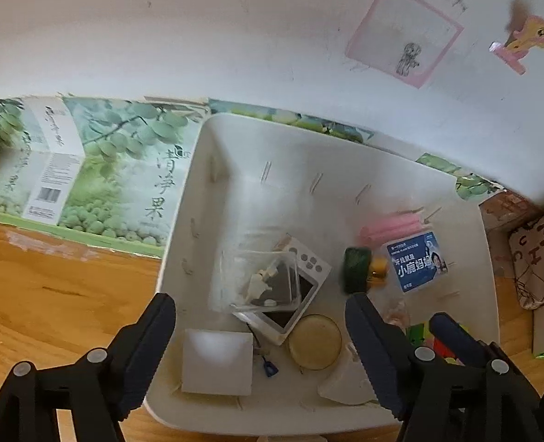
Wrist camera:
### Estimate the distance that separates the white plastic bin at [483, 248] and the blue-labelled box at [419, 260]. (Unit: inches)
3 in

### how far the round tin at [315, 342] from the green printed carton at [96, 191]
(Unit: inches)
10 in

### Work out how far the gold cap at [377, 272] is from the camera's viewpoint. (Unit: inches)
10 in

